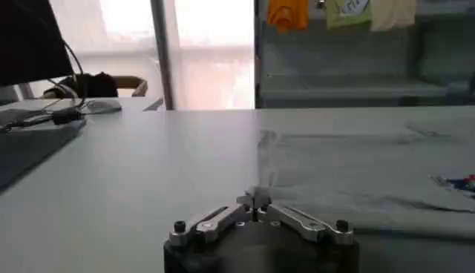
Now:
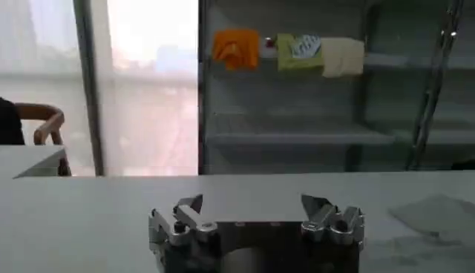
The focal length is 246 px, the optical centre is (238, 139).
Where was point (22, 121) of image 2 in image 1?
[118, 90]
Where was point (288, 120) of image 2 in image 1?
[338, 78]
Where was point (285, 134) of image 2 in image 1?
[333, 89]
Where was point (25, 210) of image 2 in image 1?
[158, 123]
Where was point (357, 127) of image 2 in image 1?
[409, 82]
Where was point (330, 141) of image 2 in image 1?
[377, 94]
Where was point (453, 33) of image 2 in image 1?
out of view
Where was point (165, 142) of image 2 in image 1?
[225, 104]
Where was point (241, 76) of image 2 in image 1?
[293, 39]
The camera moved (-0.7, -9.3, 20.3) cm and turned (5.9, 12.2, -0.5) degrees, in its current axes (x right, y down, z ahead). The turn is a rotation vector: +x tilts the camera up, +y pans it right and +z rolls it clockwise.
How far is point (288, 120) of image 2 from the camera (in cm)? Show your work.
Same point in image 1: (338, 78)
Lens distortion: small
Corrected for the turn = (338, 78) rotated by (-5.9, -12.2, 0.5) degrees = (280, 108)
Parallax in y = 108 - 120 = -12 px
Pixels from centre = 108 - 139 = -31 px
Depth = (focal length * move down - pixels from centre * move ahead) / parallax = (246 * (-9.3) - (-31) * 20.3) / (-12) = (-2287.8 - (-629.3)) / (-12) = -1658.5 / (-12) = 138.2 cm
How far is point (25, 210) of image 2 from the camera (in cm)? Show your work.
Same point in image 1: (158, 123)
Lens distortion: small
Corrected for the turn = (158, 123) rotated by (-5.9, -12.2, 0.5) degrees = (95, 147)
Parallax in x = 95 - 25 = 70 px
Pixels from centre = 95 - 238 = -143 px
Depth = (focal length * move right - pixels from centre * move ahead) / parallax = (246 * (-0.7) - (-143) * 20.3) / 70 = (-172.2 - (-2902.9)) / 70 = 2730.7 / 70 = 39.0 cm
